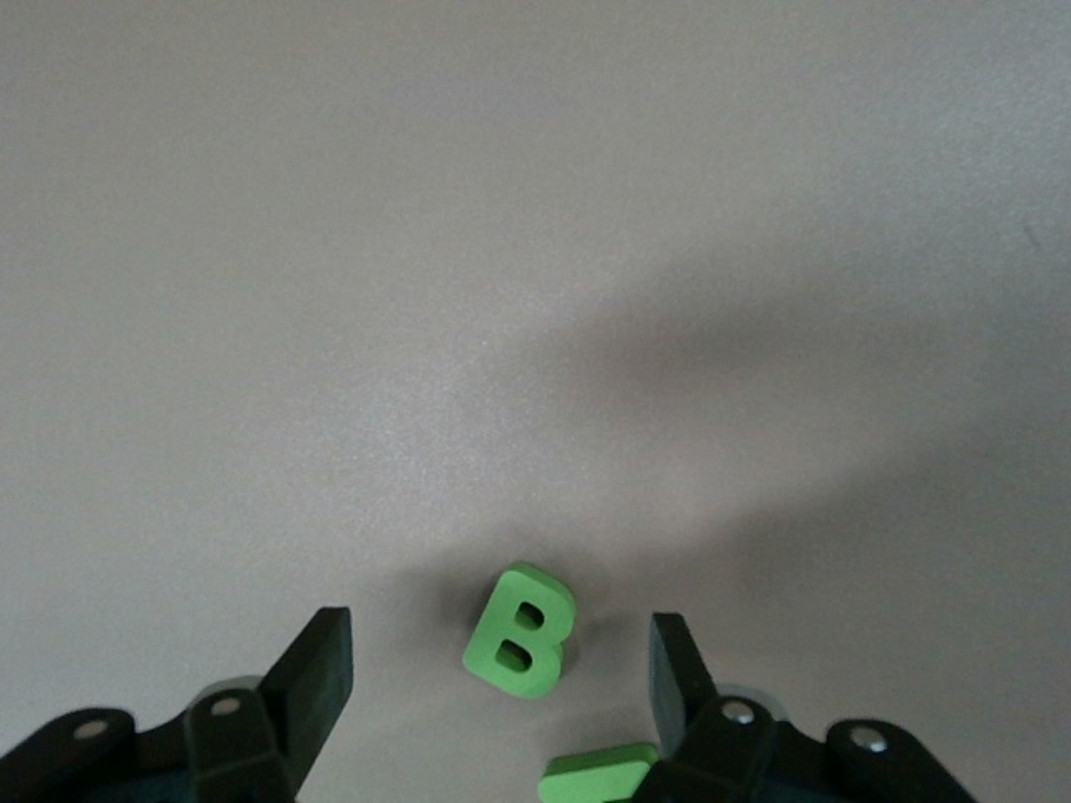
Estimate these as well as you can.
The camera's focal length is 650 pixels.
How wide is the small chunky green foam letter at (514, 651) where the fingers would close on it?
2.3 cm
Determine the length of the small chunky green foam letter at (514, 651).
(A) 2.1 cm (B) 3.2 cm
B
